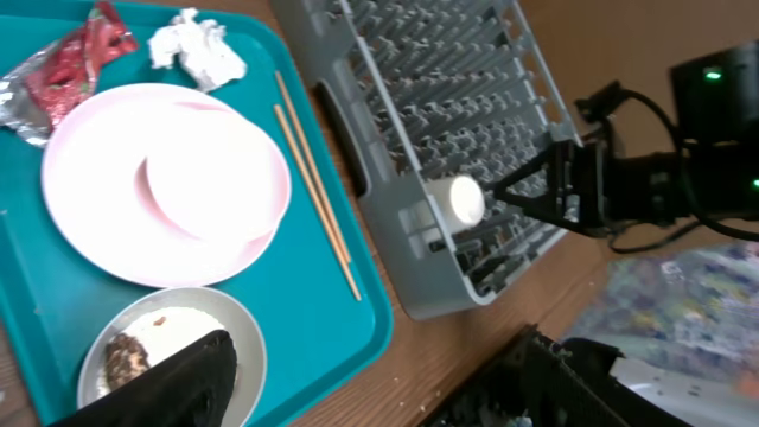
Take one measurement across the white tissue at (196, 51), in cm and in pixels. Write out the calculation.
True span ≈ 8.5 cm
Opposite edges: (159, 28), (238, 78)
Span in pixels = √((238 - 159)² + (78 - 28)²) = 93 px
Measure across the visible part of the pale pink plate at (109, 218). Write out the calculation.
True span ≈ 17.2 cm
Opposite edges: (114, 89), (186, 285)
Span in pixels = √((186 - 114)² + (285 - 89)²) = 209 px
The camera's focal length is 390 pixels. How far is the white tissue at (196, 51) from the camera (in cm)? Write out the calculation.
Distance = focal length · true span / span in pixels = 390 · 8.5 / 93 = 35.6 cm
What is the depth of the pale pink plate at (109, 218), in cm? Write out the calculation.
Distance = focal length · true span / span in pixels = 390 · 17.2 / 209 = 32.1 cm
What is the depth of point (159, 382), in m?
0.07
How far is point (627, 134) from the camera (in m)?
0.80
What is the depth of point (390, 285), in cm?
47.8
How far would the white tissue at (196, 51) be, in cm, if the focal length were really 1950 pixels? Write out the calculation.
Distance = focal length · true span / span in pixels = 1950 · 8.5 / 93 = 178.2 cm
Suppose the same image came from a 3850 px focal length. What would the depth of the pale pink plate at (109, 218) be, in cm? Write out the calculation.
Distance = focal length · true span / span in pixels = 3850 · 17.2 / 209 = 316.8 cm
